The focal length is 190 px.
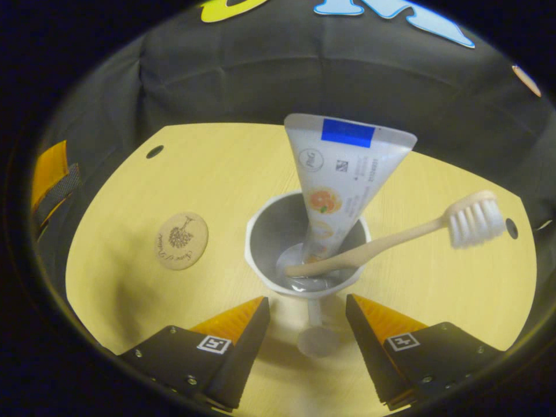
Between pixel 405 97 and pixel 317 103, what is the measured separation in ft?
0.764

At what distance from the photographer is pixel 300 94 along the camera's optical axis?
0.411 meters

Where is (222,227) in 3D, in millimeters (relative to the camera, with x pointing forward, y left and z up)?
(239, 75, -28)

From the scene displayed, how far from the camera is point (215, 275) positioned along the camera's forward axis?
0.658 ft

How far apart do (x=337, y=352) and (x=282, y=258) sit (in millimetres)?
134

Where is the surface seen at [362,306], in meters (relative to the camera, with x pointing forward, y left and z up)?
(0.107, -0.058, -0.081)

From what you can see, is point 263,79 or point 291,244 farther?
point 263,79

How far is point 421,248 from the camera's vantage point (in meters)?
0.177

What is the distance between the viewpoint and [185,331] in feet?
0.233

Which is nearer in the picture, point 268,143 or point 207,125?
point 268,143

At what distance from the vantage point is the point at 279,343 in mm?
145

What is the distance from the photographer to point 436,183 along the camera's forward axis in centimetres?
23.3

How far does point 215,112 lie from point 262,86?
0.719 ft

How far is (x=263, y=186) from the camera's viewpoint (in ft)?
0.898

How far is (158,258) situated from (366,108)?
552mm

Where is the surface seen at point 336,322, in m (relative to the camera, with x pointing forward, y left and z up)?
(0.151, -0.055, -0.133)

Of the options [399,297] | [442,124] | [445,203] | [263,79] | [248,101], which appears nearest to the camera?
[399,297]

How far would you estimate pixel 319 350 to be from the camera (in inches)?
2.52

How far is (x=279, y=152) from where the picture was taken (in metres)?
0.318

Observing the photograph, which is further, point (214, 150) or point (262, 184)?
point (214, 150)

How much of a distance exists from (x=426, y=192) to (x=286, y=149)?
0.257 meters

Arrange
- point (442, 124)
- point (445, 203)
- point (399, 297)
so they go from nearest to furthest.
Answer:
point (399, 297)
point (445, 203)
point (442, 124)

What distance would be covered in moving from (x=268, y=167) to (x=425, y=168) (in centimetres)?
28.8
